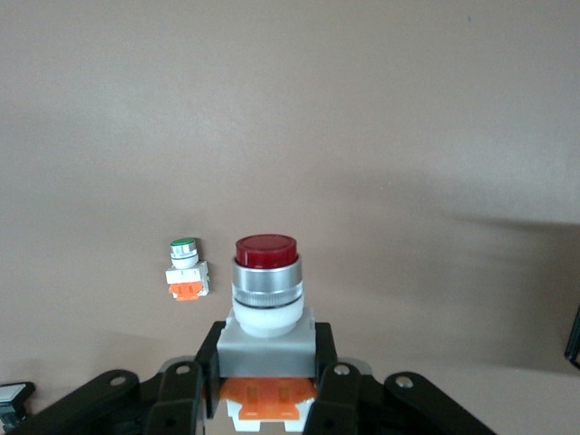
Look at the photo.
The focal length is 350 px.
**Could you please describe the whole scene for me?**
A black gripper reaches in from the bottom of the photo, with a red-topped push button on a white and orange base between its fingers. A similar button with a green top lies to the left on a plain beige-grey surface. Parts of dark objects show at the left and right edges, and a soft shadow falls across the right side.

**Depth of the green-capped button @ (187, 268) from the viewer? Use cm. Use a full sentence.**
The distance between the lens and the green-capped button @ (187, 268) is 37 centimeters.

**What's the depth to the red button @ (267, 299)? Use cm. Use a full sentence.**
The distance from the camera to the red button @ (267, 299) is 13 centimeters.

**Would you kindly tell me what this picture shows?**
It shows a black gripper around a red-capped push button, with a green-capped one nearby on a plain beige-grey surface.

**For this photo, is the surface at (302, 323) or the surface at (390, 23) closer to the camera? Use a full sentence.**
Weighing the surface at (302, 323) against the surface at (390, 23) for camera distance, the nearer is the surface at (302, 323).

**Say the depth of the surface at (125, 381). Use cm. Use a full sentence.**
Looking through the camera, the surface at (125, 381) is about 11 centimeters away.

